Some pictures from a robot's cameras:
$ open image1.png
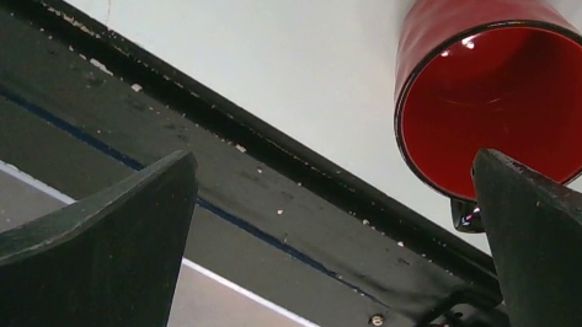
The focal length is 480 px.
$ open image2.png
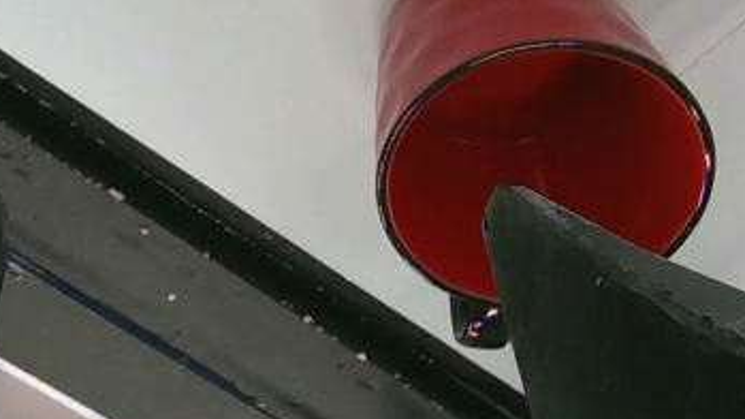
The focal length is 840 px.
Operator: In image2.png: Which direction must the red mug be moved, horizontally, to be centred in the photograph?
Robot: left
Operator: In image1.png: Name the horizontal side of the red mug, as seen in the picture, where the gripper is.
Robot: left
